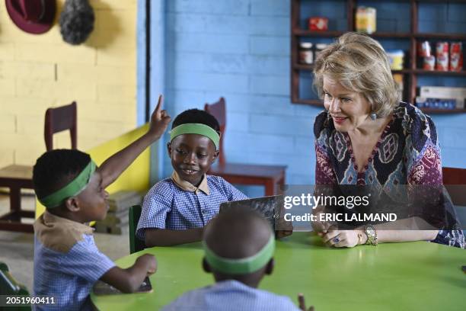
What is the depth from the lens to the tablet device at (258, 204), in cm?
248.8
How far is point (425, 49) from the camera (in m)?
5.000
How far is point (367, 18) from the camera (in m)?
5.008
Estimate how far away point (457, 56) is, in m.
4.969
